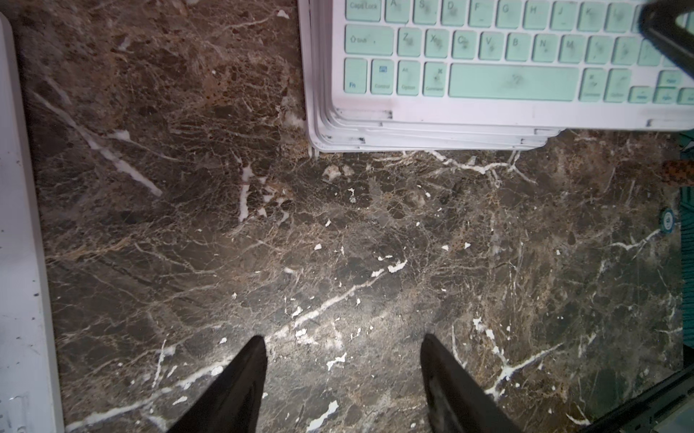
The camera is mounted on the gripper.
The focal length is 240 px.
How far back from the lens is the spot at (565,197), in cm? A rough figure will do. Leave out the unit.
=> 32
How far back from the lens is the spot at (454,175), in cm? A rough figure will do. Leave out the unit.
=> 25
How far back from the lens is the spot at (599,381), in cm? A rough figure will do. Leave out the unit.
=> 34
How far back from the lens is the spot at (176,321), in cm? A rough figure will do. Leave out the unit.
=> 17
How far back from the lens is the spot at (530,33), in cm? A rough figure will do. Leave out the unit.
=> 17
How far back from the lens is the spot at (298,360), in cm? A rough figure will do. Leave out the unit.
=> 20
